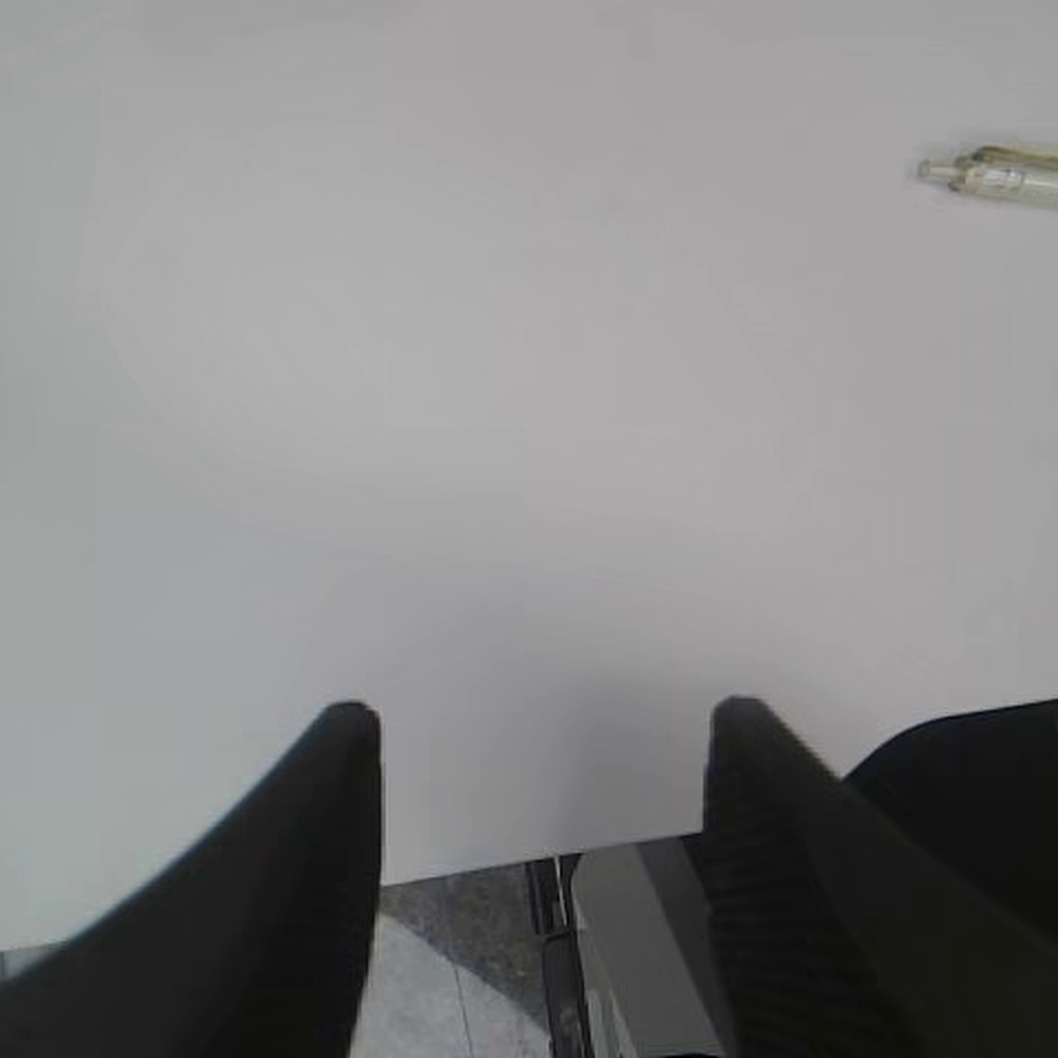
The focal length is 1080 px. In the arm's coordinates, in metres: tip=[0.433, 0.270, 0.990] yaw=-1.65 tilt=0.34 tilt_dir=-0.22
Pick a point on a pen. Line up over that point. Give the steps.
Pen: pixel (1006, 175)
Spot straight below the gripper: (501, 568)
Gap right in the picture ≈ 0.155 m
Gap up in the picture ≈ 0.125 m
Picture right, in the arm's axes = (cos(yaw), sin(yaw)) = (cos(-1.65), sin(-1.65)) = (-0.079, -0.997)
Picture up, in the arm's axes = (-sin(yaw), cos(yaw)) = (0.997, -0.079)
Move = gap right × picture right + gap up × picture up = 0.155 × (-0.079, -0.997) + 0.125 × (0.997, -0.079) = (0.112, -0.164) m
Goal = tip + move = (0.433, 0.270) + (0.112, -0.164) = (0.545, 0.106) m
Length of the move = √(0.112² + (-0.164)²) = 0.199 m
Lined up to begin with (within 0.02 m)? 0.199 ≥ 0.02, so no
